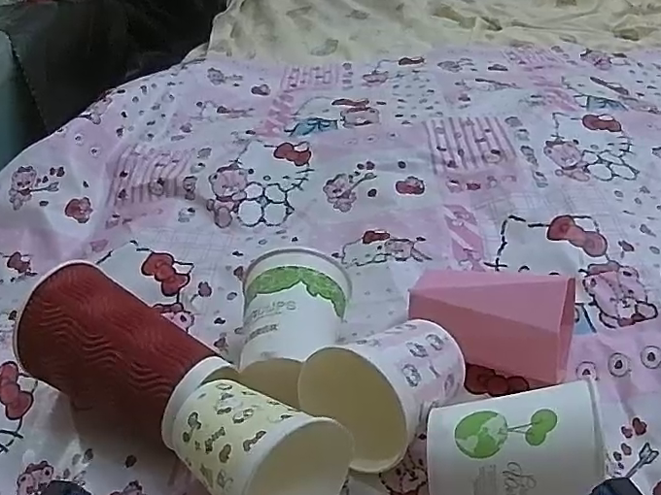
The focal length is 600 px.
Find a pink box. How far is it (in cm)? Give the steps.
Pixel: (512, 324)
Endpoints: (486, 366), (495, 272)
Span in the image = √((495 − 486)² + (366 − 272)²) = 94 px
True span ≈ 5.6 cm
Distance = focal length × true span ÷ span in the image = 600 × 5.6 ÷ 94 = 35.7 cm
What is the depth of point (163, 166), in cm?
59.4
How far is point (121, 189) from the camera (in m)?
0.581
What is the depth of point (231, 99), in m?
0.752
